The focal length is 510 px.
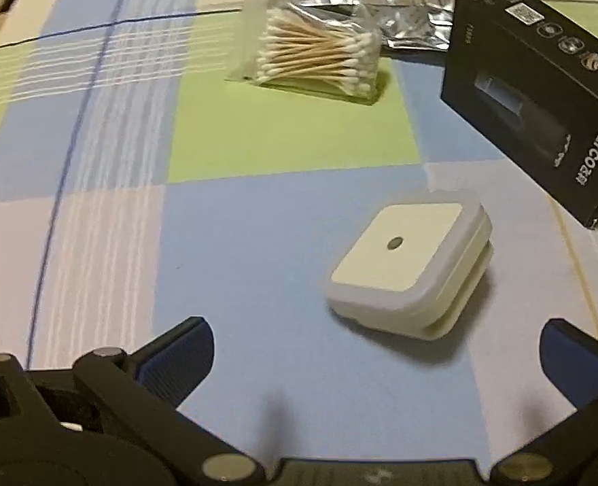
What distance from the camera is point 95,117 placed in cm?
31.8

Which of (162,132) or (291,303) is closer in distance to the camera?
(291,303)

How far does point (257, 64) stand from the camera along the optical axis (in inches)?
12.35

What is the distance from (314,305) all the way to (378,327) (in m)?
0.042

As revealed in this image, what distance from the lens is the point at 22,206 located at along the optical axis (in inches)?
11.22

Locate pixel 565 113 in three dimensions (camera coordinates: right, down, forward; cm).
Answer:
(12.8, -6.3, 21.7)

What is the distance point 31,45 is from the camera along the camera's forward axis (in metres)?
0.369

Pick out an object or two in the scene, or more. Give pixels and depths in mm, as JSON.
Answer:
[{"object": "black box", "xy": [556, 106], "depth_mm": 219}, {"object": "white square plug-in light", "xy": [411, 270], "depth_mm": 190}]

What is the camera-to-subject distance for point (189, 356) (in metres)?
0.128

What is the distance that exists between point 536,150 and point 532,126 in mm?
15

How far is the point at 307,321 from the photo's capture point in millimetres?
237

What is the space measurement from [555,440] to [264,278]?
0.195 m

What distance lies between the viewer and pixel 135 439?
0.074 metres

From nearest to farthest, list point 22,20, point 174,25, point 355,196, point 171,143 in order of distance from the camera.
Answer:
point 355,196
point 171,143
point 174,25
point 22,20

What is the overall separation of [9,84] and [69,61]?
0.057m

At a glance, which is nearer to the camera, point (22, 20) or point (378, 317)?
point (378, 317)

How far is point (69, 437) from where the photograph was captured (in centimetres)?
6.7

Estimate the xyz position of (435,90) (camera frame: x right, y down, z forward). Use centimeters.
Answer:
(8.6, -9.8, 30.8)
